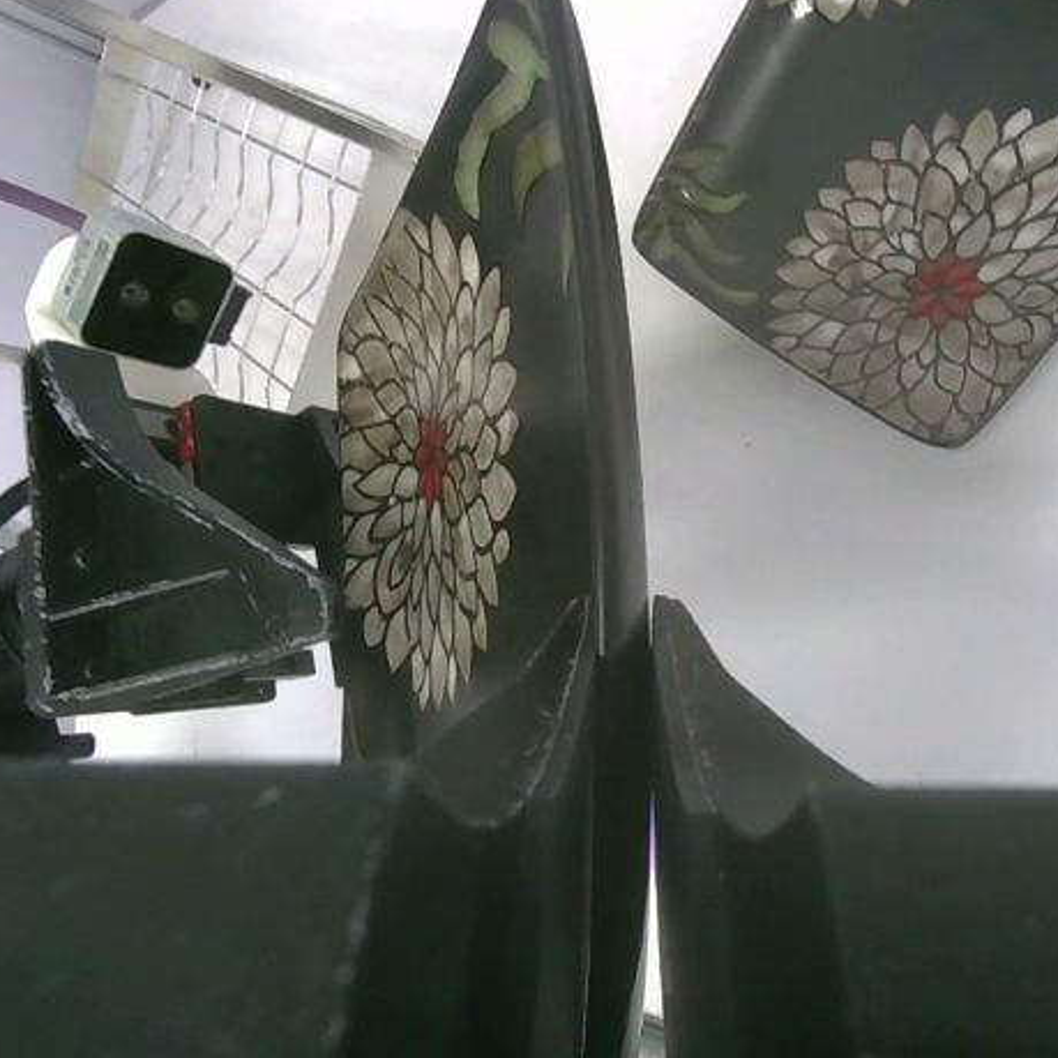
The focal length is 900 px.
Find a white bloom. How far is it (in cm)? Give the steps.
Location: (429, 422)
Opposite edges: (423, 221), (437, 703)
Size in pixels = √((437 - 423)² + (703 - 221)²) = 482 px
True size ≈ 11.6 cm
Depth = focal length · true size / size in pixels = 900 · 11.6 / 482 = 21.7 cm
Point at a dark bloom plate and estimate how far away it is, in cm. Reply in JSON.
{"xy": [927, 146], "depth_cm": 35.0}
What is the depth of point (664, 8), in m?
0.44
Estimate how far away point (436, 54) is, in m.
0.55
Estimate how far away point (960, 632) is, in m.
0.34
